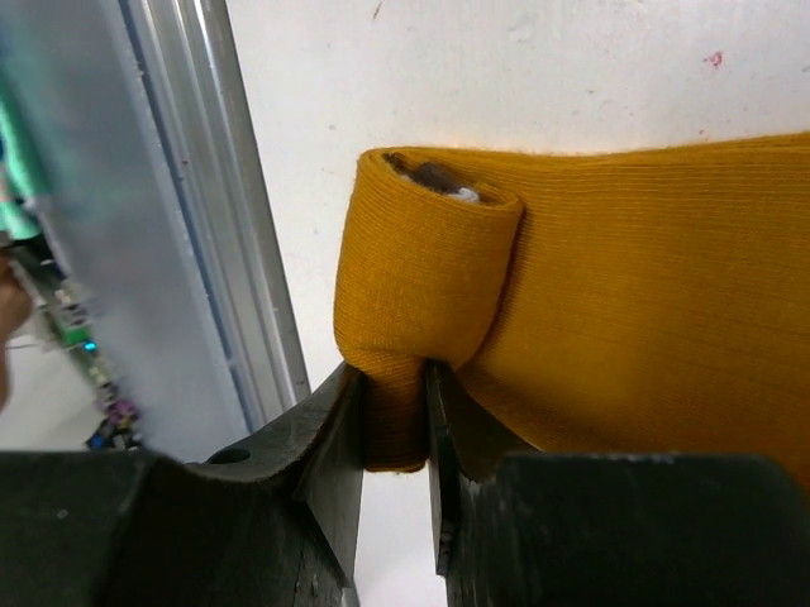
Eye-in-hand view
Distance from the fingertips to the short roll near <424, 272>: 41 mm.
The mustard sock near <633, 329> has a depth from the camera of 108 mm.
The side offset from the fingertips to the mustard sock near <633, 329> works out to 53 mm to the right.
